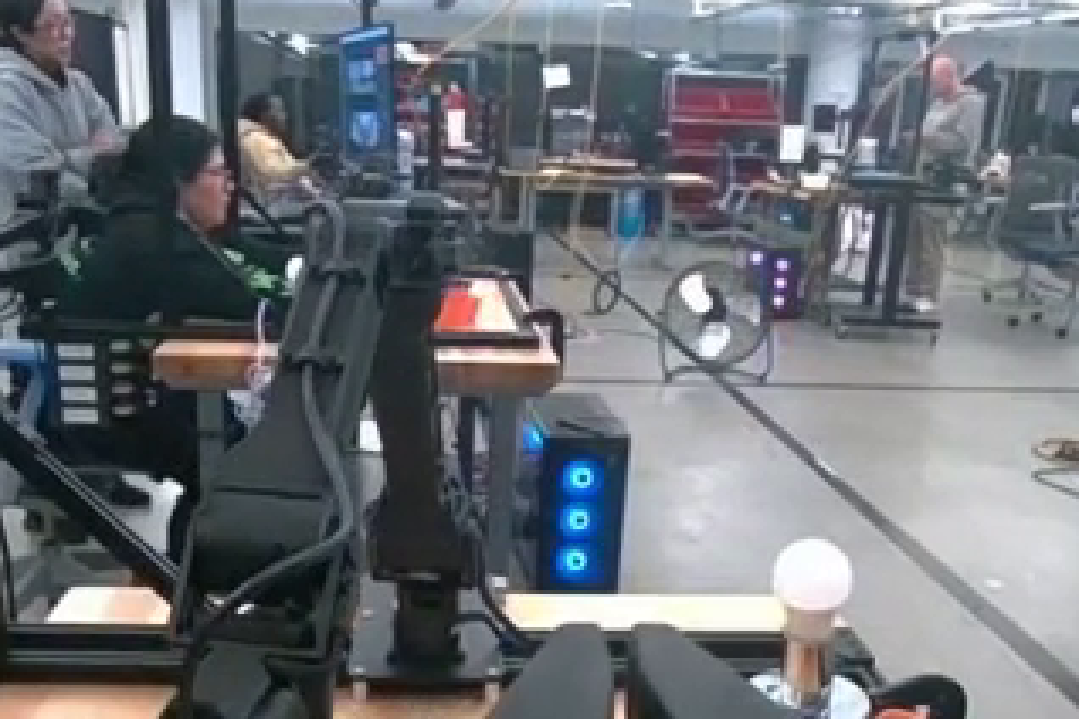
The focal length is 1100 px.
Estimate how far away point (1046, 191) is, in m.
5.321
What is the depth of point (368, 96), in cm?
372.6
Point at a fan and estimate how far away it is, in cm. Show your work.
Pixel: (710, 303)
Opposite edges: (715, 262), (715, 374)
Size in the image = 374 - 262 = 112 px
True size ~ 56.0 cm
Distance = focal length * true size / size in the image = 1100 * 56.0 / 112 = 550.0 cm
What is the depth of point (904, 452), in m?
4.701
